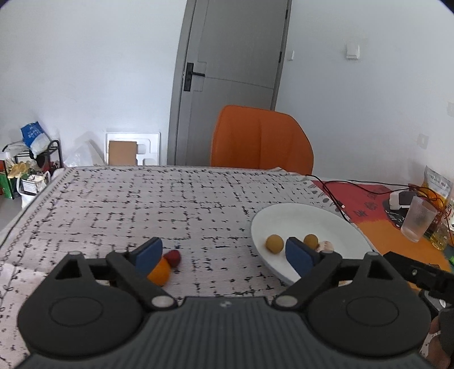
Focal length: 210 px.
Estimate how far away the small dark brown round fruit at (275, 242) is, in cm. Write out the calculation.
Actual span ≈ 2.4 cm
Edges: (269, 250), (280, 237)
Span in the image = √((280 - 269)² + (250 - 237)²) = 17 px
Depth = focal length × actual span / span in the image = 210 × 2.4 / 17 = 29.6 cm
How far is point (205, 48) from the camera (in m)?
1.368
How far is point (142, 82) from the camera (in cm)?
138.3
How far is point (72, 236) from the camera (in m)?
0.248
